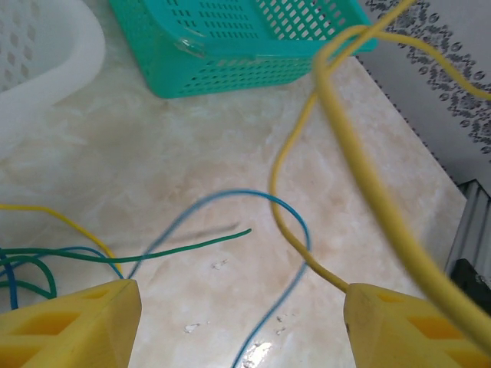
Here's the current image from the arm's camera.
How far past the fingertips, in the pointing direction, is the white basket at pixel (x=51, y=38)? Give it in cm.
10.1 cm
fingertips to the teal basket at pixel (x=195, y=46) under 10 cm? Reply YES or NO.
NO
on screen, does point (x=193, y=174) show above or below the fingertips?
above
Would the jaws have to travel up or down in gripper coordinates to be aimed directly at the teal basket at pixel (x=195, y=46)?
up
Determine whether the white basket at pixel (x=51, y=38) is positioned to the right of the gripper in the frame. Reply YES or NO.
NO
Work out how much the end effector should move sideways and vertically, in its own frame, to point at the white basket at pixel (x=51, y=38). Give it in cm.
9.9 cm left and 7.3 cm up
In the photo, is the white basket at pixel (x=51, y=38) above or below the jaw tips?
above
